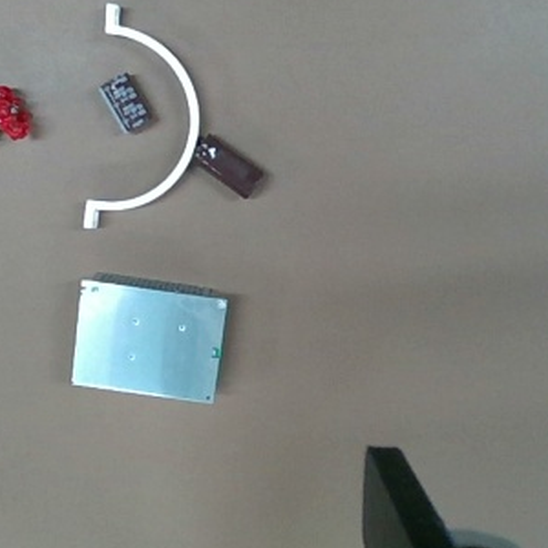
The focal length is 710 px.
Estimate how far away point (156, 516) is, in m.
0.696
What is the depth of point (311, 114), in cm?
63.6
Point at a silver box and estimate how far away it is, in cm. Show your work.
Location: (147, 333)
Edges: (76, 327), (221, 348)
Span in the image = √((221 − 76)² + (348 − 327)²) = 147 px
Real span ≈ 13.0 cm
Depth = focal length × real span / span in the image = 710 × 13.0 / 147 = 62.8 cm
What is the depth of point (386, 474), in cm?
13.4
